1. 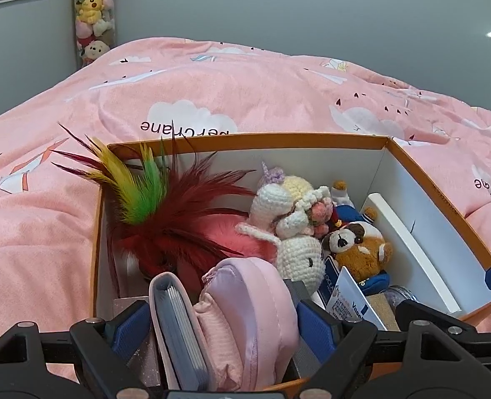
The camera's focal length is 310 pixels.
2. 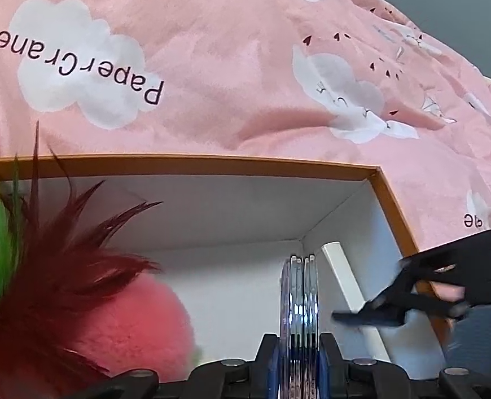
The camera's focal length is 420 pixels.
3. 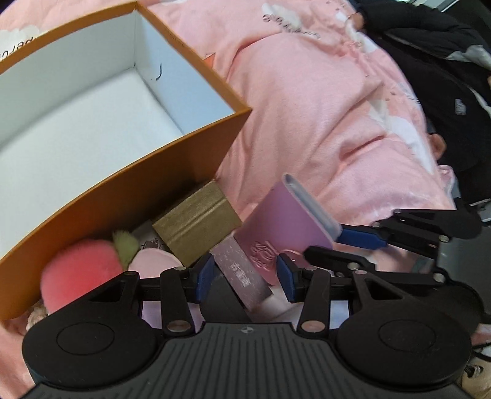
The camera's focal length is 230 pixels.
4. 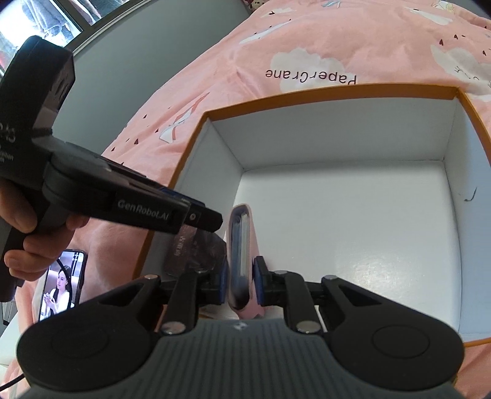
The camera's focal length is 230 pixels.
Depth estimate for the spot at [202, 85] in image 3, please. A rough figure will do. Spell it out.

sixteen centimetres

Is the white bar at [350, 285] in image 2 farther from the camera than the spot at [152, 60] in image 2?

no

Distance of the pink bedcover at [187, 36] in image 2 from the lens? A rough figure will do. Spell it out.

forty centimetres

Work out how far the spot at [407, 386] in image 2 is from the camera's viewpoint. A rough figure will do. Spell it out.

eight centimetres

